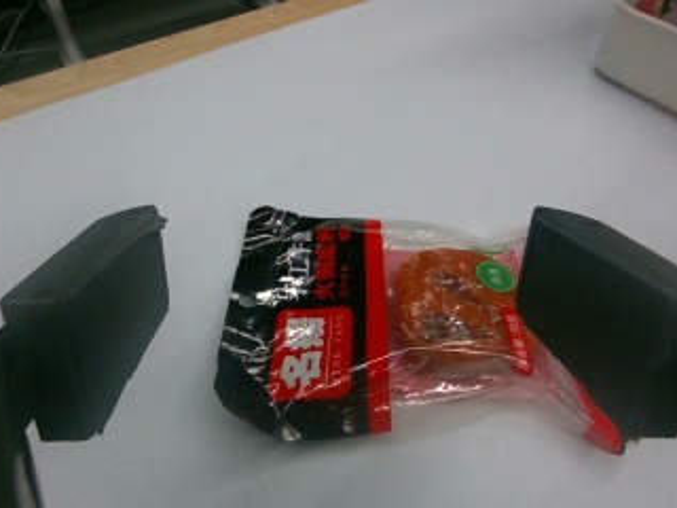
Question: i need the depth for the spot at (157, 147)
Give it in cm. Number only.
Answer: 26.8

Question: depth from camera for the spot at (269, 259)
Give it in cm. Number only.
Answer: 21.6

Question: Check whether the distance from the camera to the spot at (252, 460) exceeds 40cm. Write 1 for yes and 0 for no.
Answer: 0

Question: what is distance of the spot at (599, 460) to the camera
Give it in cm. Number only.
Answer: 17.5

